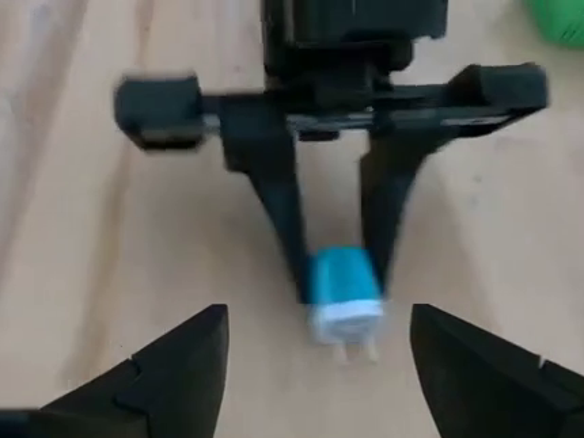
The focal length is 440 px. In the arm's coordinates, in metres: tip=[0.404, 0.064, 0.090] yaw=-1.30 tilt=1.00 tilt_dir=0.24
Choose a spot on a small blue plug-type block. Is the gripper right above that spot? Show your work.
Small blue plug-type block: pixel (345, 289)
Spot straight below the gripper: (291, 420)
Error right in the image: about 0.020 m
Error up in the image: about 0.044 m
Image right, in the arm's axes = (cos(yaw), sin(yaw)) = (cos(-1.30), sin(-1.30)) = (0.267, -0.964)
Image up, in the arm's axes = (-sin(yaw), cos(yaw)) = (0.964, 0.267)
Move = error right * image right + error up * image up = 0.020 * (0.267, -0.964) + 0.044 * (0.964, 0.267) = (0.048, -0.008) m
Target = tip + move = (0.404, 0.064) + (0.048, -0.008) = (0.452, 0.056) m
Length of the move = sqrt(0.048^2 + (-0.008)^2) = 0.049 m
Lined up (within 0.02 m)? 0.049 >= 0.02, so no
